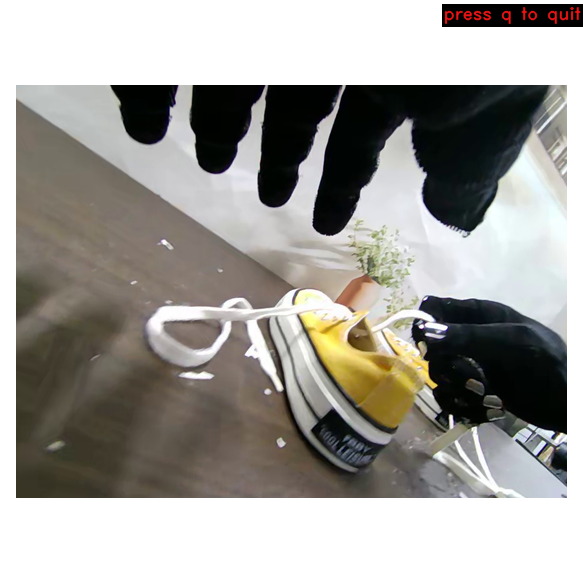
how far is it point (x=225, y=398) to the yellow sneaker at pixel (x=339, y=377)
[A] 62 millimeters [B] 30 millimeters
[A] 62 millimeters
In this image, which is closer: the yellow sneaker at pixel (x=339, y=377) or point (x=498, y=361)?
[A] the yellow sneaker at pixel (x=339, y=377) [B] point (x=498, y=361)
[A] the yellow sneaker at pixel (x=339, y=377)
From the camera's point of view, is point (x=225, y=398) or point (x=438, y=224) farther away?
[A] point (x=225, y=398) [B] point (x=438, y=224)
[B] point (x=438, y=224)
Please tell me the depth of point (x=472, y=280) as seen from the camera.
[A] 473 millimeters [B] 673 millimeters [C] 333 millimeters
[B] 673 millimeters
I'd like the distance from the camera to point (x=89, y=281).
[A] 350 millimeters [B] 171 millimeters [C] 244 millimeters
[B] 171 millimeters
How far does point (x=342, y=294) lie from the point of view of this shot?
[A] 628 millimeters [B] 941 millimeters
[A] 628 millimeters
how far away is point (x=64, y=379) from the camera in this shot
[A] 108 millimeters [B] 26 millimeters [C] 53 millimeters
[A] 108 millimeters
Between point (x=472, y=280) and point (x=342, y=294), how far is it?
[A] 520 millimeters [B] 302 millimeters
[B] 302 millimeters
